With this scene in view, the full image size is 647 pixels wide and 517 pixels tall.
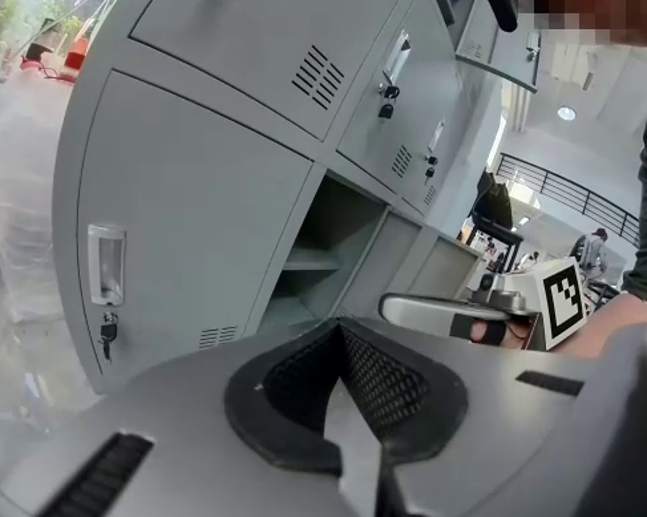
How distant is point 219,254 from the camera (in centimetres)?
26.2

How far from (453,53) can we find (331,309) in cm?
83.3

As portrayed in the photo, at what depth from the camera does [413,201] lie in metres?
0.568

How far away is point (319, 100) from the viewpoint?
21.8 centimetres

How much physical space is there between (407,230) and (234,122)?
43.6 centimetres

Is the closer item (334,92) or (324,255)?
(334,92)

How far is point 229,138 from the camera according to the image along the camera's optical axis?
7.31 inches

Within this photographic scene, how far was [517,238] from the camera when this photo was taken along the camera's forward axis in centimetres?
97.0

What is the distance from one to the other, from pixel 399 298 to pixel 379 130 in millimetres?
315

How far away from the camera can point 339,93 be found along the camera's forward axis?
0.228m

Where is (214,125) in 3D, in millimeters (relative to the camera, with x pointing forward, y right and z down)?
(168, -118, -135)

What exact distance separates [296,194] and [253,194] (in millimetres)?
70

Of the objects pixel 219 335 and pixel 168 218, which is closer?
pixel 168 218

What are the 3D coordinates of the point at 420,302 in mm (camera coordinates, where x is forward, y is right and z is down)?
(157, 80, 38)

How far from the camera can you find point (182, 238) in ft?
0.708

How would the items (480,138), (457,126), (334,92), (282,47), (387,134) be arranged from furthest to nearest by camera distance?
(480,138), (457,126), (387,134), (334,92), (282,47)

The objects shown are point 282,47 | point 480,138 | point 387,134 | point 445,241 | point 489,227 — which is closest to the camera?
point 282,47

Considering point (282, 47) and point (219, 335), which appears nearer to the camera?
point (282, 47)

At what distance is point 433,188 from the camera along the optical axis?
630 mm

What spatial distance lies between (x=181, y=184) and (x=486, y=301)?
13.48 inches

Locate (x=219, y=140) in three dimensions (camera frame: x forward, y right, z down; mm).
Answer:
(180, -115, -124)

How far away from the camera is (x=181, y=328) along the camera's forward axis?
0.929ft

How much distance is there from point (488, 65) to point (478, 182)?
0.974 m
